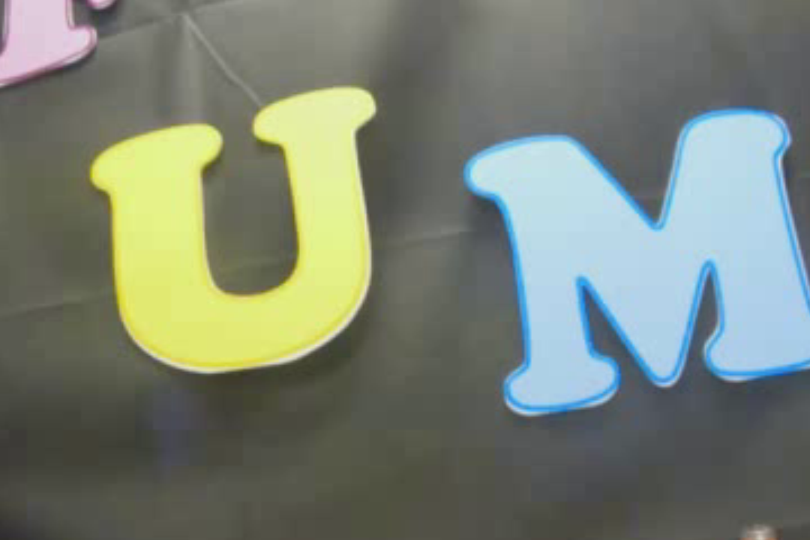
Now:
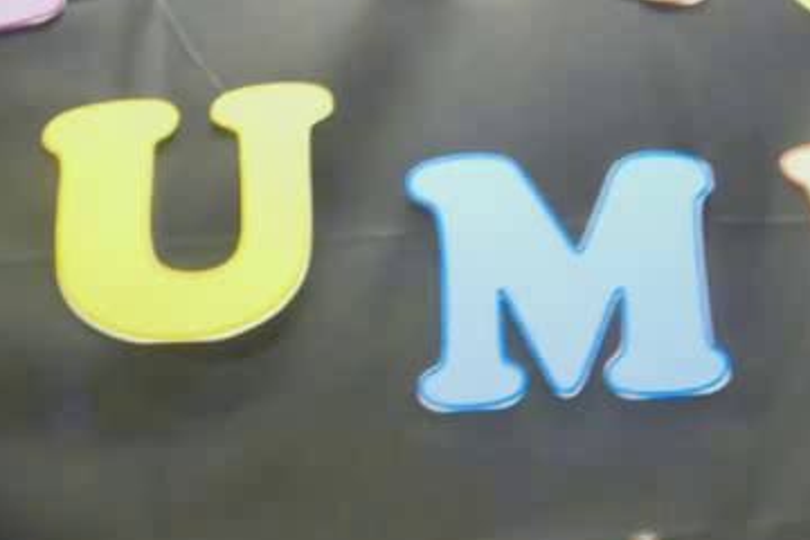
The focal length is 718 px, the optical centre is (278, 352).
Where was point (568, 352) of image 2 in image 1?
[661, 336]
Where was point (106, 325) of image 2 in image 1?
[173, 357]
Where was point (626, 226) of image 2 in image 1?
[704, 194]
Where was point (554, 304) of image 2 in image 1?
[639, 287]
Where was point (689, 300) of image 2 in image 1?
[784, 266]
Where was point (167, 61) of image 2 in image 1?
[204, 84]
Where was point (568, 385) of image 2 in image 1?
[665, 373]
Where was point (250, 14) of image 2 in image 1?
[282, 25]
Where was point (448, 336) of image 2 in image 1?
[531, 332]
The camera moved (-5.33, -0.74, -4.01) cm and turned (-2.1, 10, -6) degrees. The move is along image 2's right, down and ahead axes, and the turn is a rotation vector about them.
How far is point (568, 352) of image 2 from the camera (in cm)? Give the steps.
Same point in image 1: (661, 336)
Lens distortion: too large to triangulate
Estimated depth ≈ 76.4 cm
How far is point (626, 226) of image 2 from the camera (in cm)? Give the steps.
Same point in image 1: (704, 194)
Lens distortion: too large to triangulate
Estimated depth ≈ 76.3 cm
